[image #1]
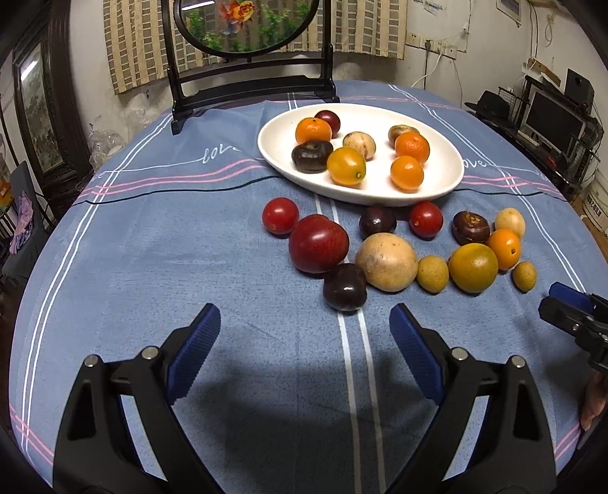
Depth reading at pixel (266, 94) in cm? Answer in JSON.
{"answer_cm": 44.2}

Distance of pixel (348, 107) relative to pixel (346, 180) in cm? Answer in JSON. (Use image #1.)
{"answer_cm": 21.0}

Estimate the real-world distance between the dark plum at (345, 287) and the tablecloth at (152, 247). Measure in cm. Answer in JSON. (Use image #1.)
{"answer_cm": 17.5}

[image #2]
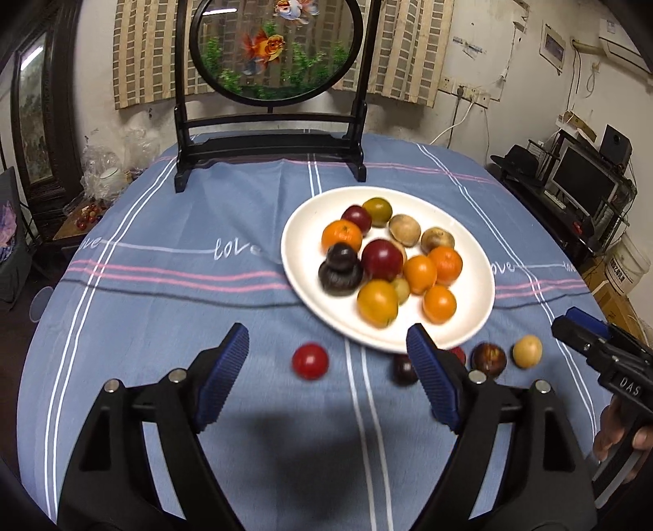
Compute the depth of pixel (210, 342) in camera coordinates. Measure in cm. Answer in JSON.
{"answer_cm": 20.1}

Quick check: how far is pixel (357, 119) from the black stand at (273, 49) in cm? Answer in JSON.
{"answer_cm": 21.1}

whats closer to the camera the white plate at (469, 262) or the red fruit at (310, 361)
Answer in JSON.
{"answer": "red fruit"}

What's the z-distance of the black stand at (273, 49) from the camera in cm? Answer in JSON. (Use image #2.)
{"answer_cm": 31.0}

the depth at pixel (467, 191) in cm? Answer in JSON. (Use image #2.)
{"answer_cm": 46.1}

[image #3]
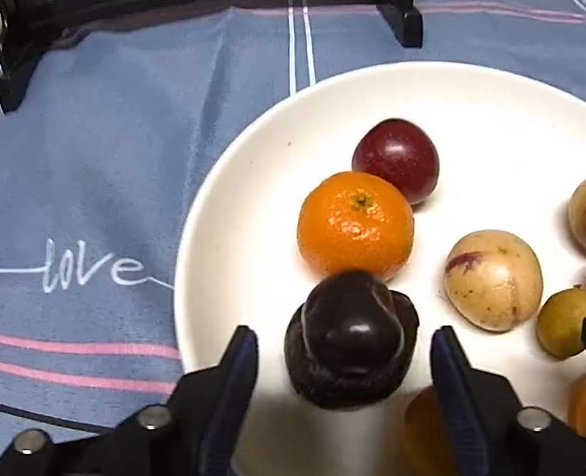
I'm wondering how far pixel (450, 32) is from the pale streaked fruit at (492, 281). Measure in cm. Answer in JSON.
{"answer_cm": 26.0}

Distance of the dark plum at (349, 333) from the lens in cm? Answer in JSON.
{"answer_cm": 11.4}

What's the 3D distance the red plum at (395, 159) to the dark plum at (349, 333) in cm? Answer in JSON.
{"answer_cm": 9.0}

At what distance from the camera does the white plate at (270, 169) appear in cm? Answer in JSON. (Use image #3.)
{"answer_cm": 20.0}

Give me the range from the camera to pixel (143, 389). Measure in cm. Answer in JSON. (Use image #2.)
{"answer_cm": 6.3}

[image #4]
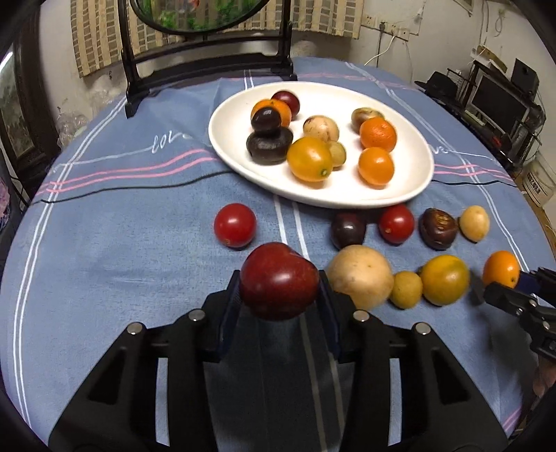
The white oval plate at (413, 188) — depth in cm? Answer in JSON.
{"answer_cm": 15.9}

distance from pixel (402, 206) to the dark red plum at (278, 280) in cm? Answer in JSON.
{"answer_cm": 12.1}

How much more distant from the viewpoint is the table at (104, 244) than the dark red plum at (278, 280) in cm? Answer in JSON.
{"answer_cm": 5.2}

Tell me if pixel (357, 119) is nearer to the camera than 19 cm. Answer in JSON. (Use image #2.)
{"answer": false}

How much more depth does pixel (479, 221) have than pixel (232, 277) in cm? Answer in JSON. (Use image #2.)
{"answer_cm": 13.3}

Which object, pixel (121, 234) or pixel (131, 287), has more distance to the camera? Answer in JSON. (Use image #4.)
{"answer": "pixel (121, 234)"}

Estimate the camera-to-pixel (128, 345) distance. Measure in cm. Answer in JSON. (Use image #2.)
{"answer_cm": 17.7}

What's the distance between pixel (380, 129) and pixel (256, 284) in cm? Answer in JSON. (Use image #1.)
{"answer_cm": 30.0}

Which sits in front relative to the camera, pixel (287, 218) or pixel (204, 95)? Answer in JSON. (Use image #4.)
{"answer": "pixel (287, 218)"}

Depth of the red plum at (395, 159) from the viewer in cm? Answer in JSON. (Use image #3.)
{"answer_cm": 17.7}

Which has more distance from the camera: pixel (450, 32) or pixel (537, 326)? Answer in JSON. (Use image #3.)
{"answer": "pixel (450, 32)"}

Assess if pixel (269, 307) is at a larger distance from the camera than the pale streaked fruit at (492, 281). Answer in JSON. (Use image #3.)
{"answer": true}

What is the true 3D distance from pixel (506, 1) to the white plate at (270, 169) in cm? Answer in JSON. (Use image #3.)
{"answer_cm": 32.8}

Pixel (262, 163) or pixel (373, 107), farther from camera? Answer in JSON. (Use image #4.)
{"answer": "pixel (373, 107)"}

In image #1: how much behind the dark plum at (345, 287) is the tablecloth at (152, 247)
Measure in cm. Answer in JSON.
{"answer_cm": 5.1}

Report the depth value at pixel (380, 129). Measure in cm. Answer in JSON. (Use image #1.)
{"answer_cm": 32.1}

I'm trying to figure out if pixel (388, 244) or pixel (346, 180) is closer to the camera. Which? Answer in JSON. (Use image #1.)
{"answer": "pixel (388, 244)"}

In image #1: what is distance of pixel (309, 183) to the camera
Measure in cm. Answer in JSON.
{"answer_cm": 19.3}

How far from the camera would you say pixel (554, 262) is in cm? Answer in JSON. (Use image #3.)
{"answer_cm": 17.7}

